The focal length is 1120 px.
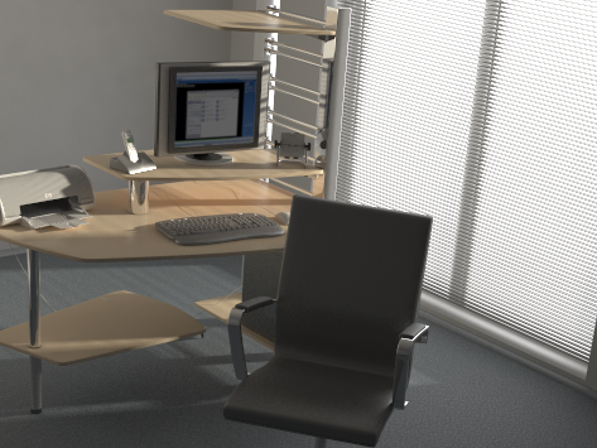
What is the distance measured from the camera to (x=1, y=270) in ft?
19.4

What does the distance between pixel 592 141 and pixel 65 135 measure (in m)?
2.85

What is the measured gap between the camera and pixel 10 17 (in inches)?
229

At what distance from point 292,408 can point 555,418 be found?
67.0 inches

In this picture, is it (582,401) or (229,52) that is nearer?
(582,401)

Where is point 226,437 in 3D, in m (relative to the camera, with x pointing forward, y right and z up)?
(4.35, -0.28, -0.83)

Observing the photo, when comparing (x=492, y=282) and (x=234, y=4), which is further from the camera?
(x=234, y=4)

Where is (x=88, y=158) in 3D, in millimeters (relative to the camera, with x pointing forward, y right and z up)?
(4711, -844, 261)

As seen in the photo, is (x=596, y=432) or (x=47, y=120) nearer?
(x=596, y=432)

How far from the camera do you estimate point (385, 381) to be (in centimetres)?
377

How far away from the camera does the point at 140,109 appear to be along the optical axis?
21.1 ft

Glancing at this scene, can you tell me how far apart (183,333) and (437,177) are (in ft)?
5.56

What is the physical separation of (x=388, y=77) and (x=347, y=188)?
700mm

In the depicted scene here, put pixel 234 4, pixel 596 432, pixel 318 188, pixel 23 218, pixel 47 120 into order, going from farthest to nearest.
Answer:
pixel 234 4 → pixel 47 120 → pixel 318 188 → pixel 596 432 → pixel 23 218

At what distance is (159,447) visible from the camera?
4245 mm

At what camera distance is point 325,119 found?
481cm

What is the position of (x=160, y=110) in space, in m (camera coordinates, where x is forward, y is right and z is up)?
(4.59, -0.54, 0.45)

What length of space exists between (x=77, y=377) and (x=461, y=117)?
7.39 ft

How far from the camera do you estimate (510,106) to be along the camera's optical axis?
5341 millimetres

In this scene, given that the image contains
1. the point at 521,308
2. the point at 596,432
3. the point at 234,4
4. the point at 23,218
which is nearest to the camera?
the point at 23,218

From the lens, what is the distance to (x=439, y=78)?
18.1 ft

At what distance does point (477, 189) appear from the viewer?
5.57 meters

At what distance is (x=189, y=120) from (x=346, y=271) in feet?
3.98
